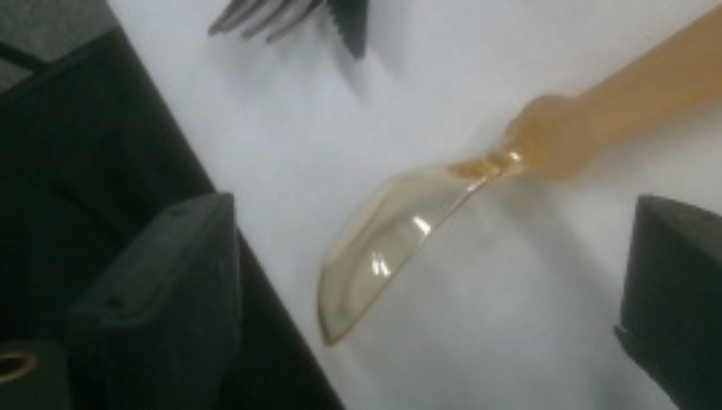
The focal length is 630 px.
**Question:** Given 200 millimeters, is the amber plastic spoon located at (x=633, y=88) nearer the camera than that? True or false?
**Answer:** true

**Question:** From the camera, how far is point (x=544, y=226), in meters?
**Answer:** 0.123 meters

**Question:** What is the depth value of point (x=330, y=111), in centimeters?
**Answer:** 13.6 centimeters

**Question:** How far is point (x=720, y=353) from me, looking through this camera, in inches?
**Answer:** 3.0 inches

